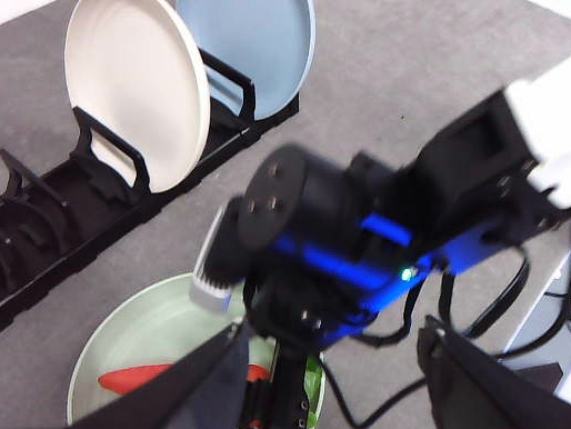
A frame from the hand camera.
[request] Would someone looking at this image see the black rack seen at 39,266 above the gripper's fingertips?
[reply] yes
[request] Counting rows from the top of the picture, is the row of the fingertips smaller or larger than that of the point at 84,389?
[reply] smaller
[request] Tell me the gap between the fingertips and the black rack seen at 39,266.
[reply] 44.0 centimeters
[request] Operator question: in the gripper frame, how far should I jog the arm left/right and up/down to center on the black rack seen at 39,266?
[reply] left: 27.7 centimeters, down: 12.4 centimeters
